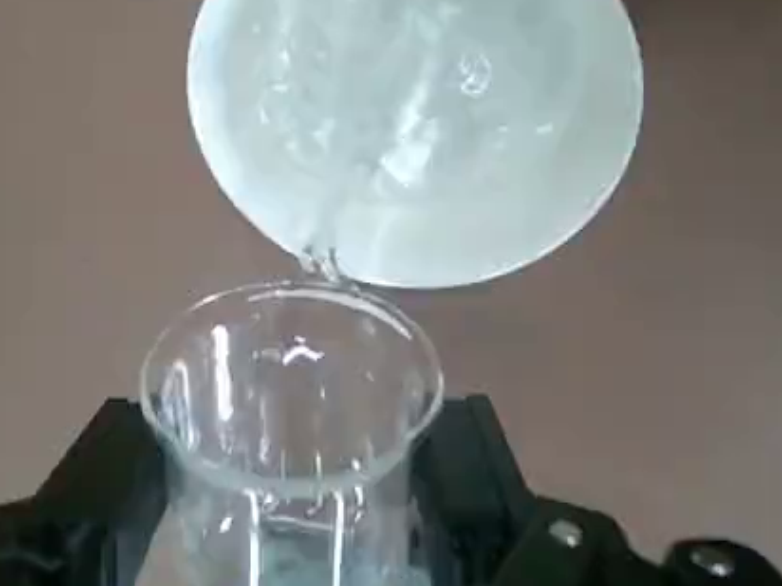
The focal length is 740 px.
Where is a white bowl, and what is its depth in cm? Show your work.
Pixel: (418, 74)
Edge pixels: (188, 84), (640, 84)
Size in pixels = 640 - 188 = 452 px
Real size ~ 11.6 cm
Distance from the camera = focal length * real size / size in pixels = 740 * 11.6 / 452 = 19.0 cm
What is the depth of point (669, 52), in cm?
21.8
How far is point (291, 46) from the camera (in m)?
0.201
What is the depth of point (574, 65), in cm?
18.4
